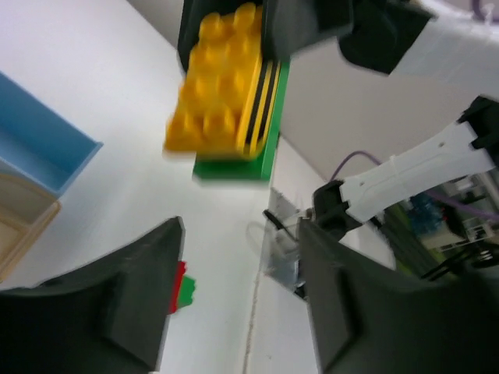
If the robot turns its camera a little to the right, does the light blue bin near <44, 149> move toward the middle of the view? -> no
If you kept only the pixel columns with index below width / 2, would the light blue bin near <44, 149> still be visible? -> yes
